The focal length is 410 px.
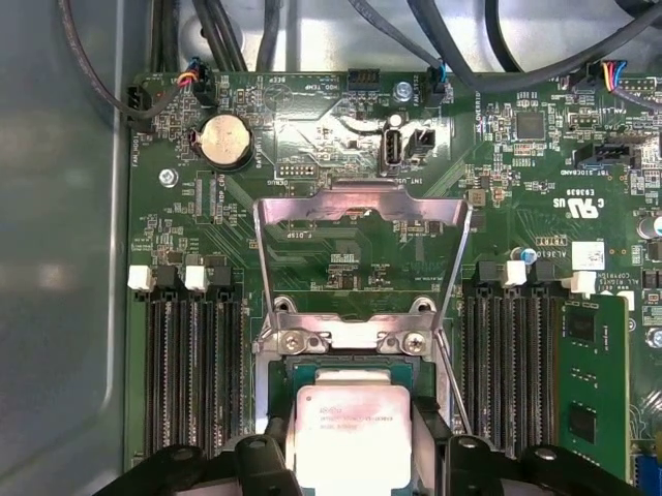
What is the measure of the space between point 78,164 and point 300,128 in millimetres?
81

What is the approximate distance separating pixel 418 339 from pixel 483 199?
60mm

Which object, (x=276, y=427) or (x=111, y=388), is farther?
(x=111, y=388)

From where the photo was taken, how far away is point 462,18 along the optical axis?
0.593 feet

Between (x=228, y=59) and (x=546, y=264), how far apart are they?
0.504ft

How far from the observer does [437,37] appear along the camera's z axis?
13.0 cm

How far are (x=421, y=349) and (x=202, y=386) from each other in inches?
3.38

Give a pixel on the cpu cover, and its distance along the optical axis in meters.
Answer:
[362, 205], 0.161 meters

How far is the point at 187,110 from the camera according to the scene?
6.54 inches

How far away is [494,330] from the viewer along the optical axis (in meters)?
0.158

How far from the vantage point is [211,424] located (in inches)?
6.27

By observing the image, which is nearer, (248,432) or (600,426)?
(600,426)

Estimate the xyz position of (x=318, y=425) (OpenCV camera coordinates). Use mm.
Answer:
(-4, 64, 152)

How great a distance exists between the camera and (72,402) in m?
0.134

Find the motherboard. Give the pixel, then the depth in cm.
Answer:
(311,115), 16.6 cm

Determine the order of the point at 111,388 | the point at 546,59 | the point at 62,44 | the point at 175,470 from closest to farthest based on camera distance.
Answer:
the point at 175,470, the point at 62,44, the point at 111,388, the point at 546,59

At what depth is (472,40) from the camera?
180mm

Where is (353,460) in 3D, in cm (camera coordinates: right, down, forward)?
(0.9, 7.7, 15.2)

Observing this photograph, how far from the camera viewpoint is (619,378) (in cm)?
12.9
